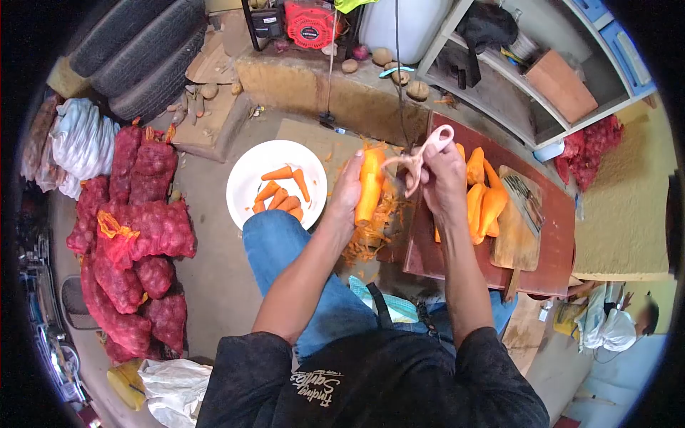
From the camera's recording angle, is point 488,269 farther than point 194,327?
No

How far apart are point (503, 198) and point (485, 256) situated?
0.170 meters

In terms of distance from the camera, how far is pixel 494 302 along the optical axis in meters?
0.513

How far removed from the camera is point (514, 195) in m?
0.504

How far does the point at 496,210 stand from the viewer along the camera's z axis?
0.435m

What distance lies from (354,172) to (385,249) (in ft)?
1.954

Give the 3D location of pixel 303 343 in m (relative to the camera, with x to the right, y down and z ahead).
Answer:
(-0.096, 0.240, 0.387)

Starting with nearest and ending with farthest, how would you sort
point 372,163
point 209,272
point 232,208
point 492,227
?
point 372,163, point 492,227, point 232,208, point 209,272

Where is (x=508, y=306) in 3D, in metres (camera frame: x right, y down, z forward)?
(0.463, 0.241, 0.483)

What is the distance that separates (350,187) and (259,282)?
0.841ft

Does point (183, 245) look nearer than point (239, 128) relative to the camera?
Yes

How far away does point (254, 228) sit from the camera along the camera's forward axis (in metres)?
0.387

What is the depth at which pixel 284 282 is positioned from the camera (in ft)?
1.106

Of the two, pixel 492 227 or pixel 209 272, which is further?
pixel 209 272

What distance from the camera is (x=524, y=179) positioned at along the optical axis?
0.512m

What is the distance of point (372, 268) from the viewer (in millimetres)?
892

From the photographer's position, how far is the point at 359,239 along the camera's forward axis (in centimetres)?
87.8

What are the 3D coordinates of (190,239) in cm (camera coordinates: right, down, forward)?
(-66.7, 6.3, 72.8)

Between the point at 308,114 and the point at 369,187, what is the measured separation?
2.345ft

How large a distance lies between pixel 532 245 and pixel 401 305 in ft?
1.516

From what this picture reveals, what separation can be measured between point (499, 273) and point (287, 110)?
41.16 inches

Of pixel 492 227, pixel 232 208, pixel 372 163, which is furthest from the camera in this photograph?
pixel 232 208

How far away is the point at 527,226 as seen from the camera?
50.6 cm
